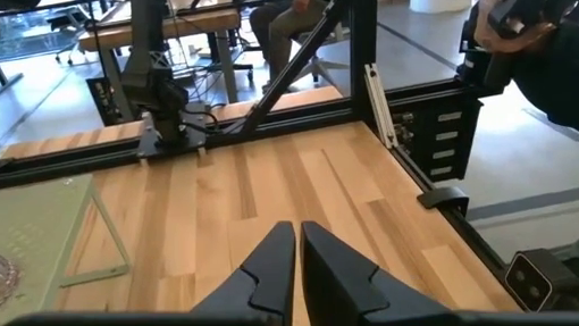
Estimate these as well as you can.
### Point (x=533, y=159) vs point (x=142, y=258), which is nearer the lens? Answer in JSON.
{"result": "point (x=142, y=258)"}

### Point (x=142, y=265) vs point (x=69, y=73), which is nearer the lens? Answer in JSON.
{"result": "point (x=142, y=265)"}

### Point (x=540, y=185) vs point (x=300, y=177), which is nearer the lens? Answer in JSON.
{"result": "point (x=300, y=177)"}

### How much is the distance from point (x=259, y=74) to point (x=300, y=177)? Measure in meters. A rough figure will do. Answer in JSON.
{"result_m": 2.9}

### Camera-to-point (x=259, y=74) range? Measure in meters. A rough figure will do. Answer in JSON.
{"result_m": 3.4}

